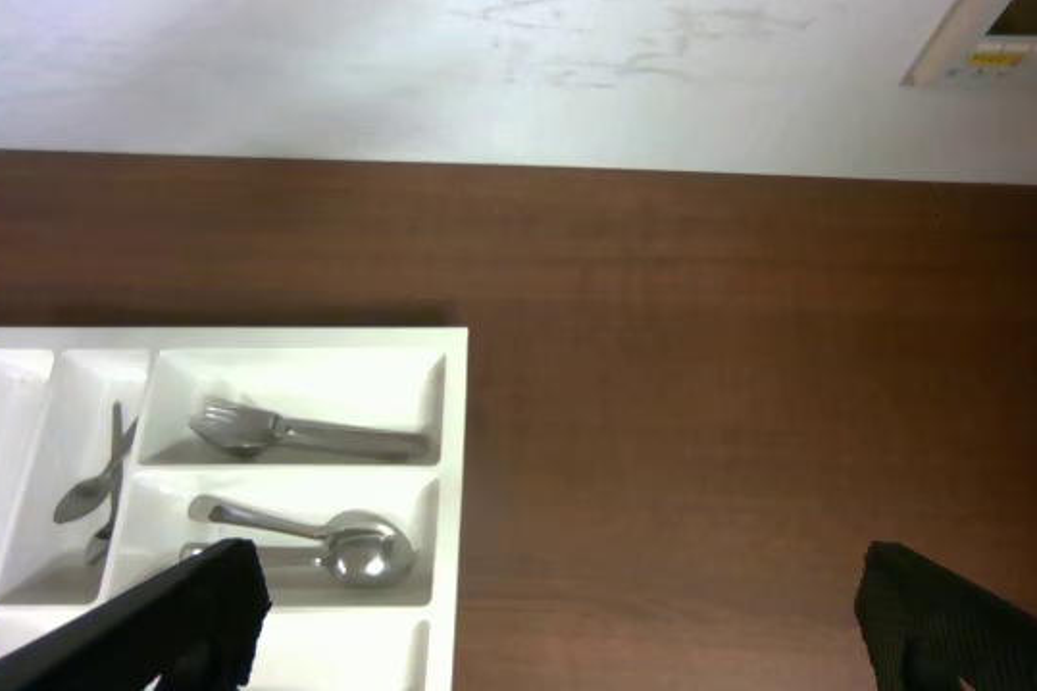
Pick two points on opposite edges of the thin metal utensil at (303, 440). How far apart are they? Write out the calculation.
Actual size ≈ 19.2 cm
Edge pixels: (189, 420), (409, 459)
Apparent size = √((409 - 189)² + (459 - 420)²) = 223 px
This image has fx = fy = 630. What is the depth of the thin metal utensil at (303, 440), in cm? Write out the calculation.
Depth = focal length · actual size / apparent size = 630 · 19.2 / 223 = 54.2 cm
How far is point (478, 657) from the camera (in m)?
0.48
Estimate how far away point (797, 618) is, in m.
0.49
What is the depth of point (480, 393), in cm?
55.8
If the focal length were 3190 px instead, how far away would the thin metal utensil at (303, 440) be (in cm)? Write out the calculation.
Depth = focal length · actual size / apparent size = 3190 · 19.2 / 223 = 274.7 cm
